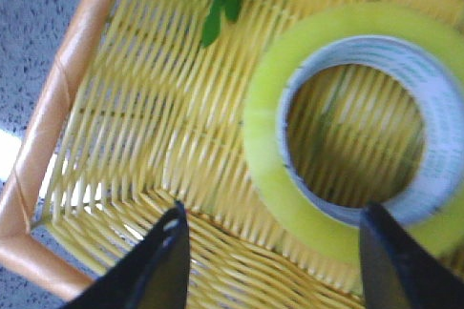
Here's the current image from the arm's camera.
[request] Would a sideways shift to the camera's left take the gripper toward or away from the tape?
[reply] away from
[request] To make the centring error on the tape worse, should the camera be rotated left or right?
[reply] left
